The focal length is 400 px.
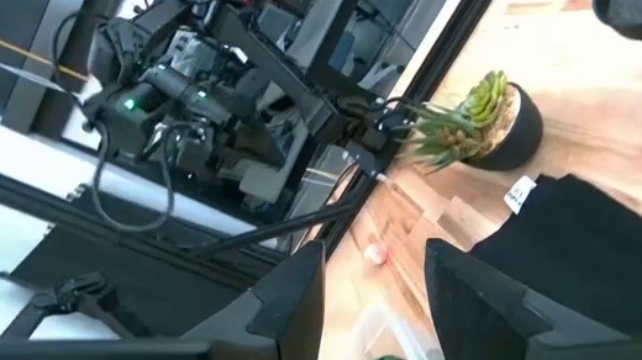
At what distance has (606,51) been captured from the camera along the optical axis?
40.3cm

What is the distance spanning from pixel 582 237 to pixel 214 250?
0.577m

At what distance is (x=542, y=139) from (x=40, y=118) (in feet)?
12.080

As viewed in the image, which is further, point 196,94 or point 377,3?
point 377,3

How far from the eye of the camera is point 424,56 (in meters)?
0.783

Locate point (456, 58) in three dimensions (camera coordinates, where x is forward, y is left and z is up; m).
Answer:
(0.695, -0.238, 0.214)

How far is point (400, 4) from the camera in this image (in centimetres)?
345.5

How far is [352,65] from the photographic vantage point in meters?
3.493

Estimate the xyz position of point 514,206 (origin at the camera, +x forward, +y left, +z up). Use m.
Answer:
(0.417, -0.207, -0.028)

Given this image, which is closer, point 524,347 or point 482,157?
point 524,347

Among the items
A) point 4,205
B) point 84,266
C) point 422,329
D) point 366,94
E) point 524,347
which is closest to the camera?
point 524,347

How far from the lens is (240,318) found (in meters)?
0.065

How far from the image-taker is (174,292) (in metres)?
2.832

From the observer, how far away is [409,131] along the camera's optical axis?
711 mm

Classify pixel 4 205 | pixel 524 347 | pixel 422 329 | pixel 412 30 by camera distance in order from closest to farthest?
pixel 524 347, pixel 422 329, pixel 4 205, pixel 412 30

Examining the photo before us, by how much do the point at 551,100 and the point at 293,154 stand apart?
0.794 metres

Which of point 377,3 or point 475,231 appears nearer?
point 475,231

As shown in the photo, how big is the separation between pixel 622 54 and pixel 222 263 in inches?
26.13

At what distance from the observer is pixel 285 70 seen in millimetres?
644

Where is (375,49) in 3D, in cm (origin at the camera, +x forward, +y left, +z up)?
(351.4, -48.6, 114.3)

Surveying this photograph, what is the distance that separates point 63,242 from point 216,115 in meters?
2.999

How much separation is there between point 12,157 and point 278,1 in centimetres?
260.2

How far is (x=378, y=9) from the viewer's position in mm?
3444
